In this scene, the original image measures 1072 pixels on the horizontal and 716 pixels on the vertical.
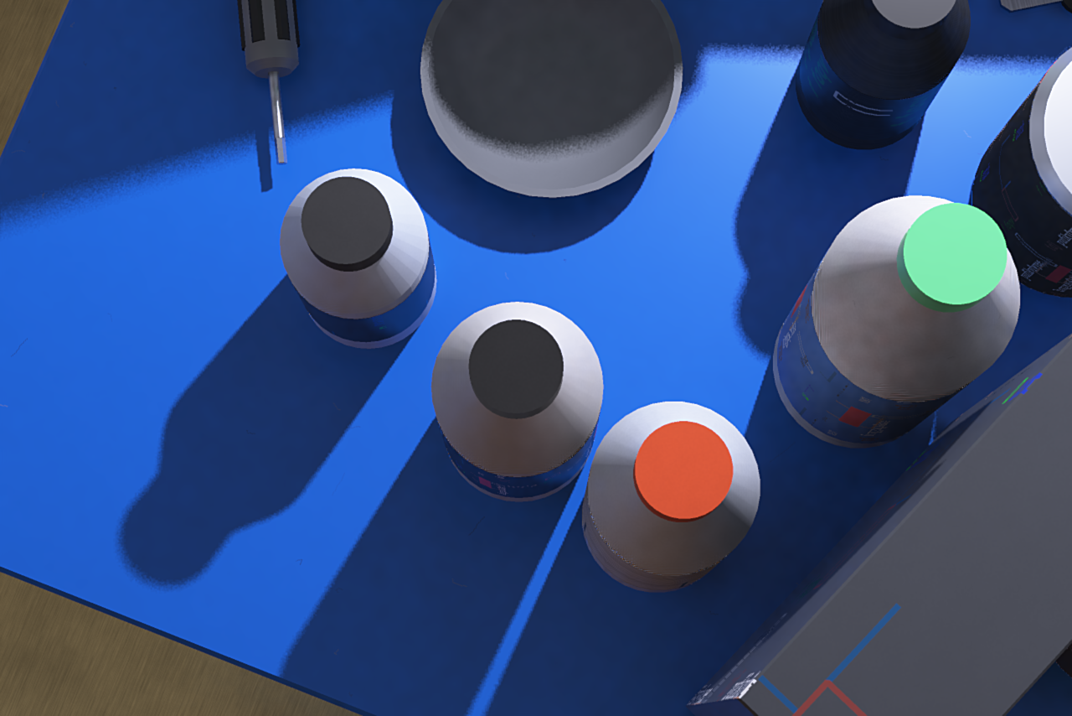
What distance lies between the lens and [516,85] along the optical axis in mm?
870

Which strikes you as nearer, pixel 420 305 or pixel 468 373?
pixel 468 373

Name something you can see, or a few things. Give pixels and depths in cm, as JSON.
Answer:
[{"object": "bottle", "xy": [668, 495], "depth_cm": 68.9}]

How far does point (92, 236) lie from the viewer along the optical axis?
86.4 cm

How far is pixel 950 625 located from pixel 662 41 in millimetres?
308

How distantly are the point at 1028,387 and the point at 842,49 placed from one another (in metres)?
0.19

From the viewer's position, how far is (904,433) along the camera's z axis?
2.774ft

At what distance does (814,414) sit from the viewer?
32.18 inches

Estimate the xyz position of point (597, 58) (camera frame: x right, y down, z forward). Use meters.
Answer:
(0.024, -0.115, 0.872)

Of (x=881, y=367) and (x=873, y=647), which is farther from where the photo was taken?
(x=881, y=367)

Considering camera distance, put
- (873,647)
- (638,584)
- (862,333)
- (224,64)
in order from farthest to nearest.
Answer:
(224,64) → (638,584) → (862,333) → (873,647)

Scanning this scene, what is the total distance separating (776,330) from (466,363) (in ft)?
0.55

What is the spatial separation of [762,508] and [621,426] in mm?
129

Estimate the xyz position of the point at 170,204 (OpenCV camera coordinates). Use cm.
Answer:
(-14.0, -5.9, 86.6)

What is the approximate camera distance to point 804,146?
34.26 inches

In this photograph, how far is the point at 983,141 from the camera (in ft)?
2.86

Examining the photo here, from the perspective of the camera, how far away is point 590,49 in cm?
87.2

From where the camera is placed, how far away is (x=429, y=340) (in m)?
0.86
